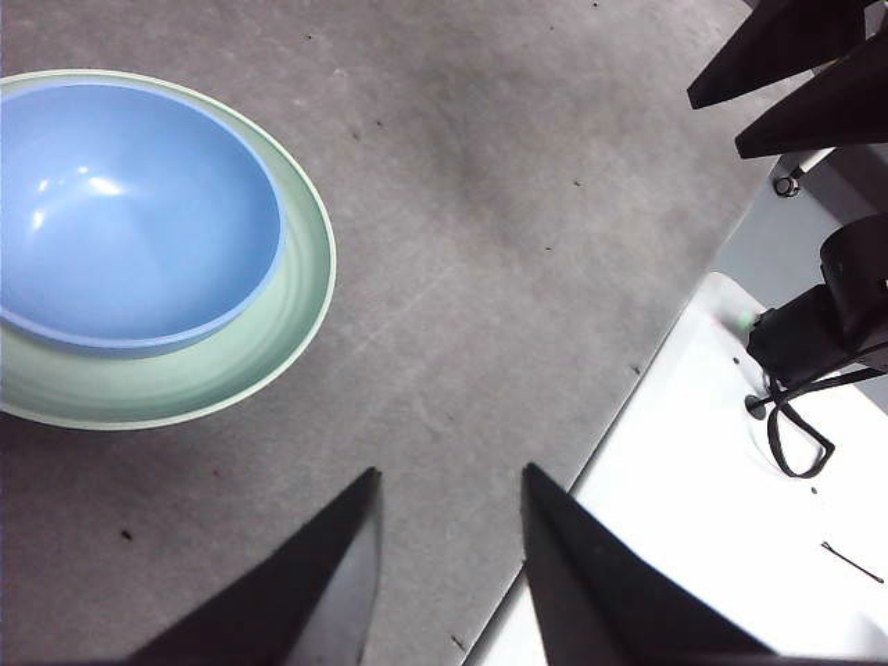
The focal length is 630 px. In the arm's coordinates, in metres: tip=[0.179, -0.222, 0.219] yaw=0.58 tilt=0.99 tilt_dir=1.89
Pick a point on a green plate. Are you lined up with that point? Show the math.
Green plate: pixel (50, 385)
Where the gripper would land, going straight down: (294, 633)
Offset right in the image: about -0.112 m
Offset up in the image: about 0.074 m
Image right, in the arm's axes = (cos(yaw), sin(yaw)) = (cos(0.58), sin(0.58)) = (0.836, 0.548)
Image up, in the arm's axes = (-sin(yaw), cos(yaw)) = (-0.548, 0.836)
Move = offset right * image right + offset up * image up = -0.112 * (0.836, 0.548) + 0.074 * (-0.548, 0.836) = (-0.134, 0.000) m
Goal = tip + move = (0.179, -0.222) + (-0.134, 0.000) = (0.045, -0.222) m
Distance to move = sqrt((-0.134)^2 + 0.000^2) = 0.134 m
Lined up (within 0.02 m)? 0.134 >= 0.02, so no
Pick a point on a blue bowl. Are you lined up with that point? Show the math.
Blue bowl: pixel (143, 228)
Where the gripper would land, going straight down: (294, 633)
Offset right in the image: about -0.101 m
Offset up in the image: about 0.168 m
Image right, in the arm's axes = (cos(yaw), sin(yaw)) = (cos(0.58), sin(0.58)) = (0.836, 0.548)
Image up, in the arm's axes = (-sin(yaw), cos(yaw)) = (-0.548, 0.836)
Move = offset right * image right + offset up * image up = -0.101 * (0.836, 0.548) + 0.168 * (-0.548, 0.836) = (-0.176, 0.085) m
Goal = tip + move = (0.179, -0.222) + (-0.176, 0.085) = (0.003, -0.137) m
Distance to move = sqrt((-0.176)^2 + 0.085^2) = 0.195 m
Lined up (within 0.02 m)? 0.195 >= 0.02, so no
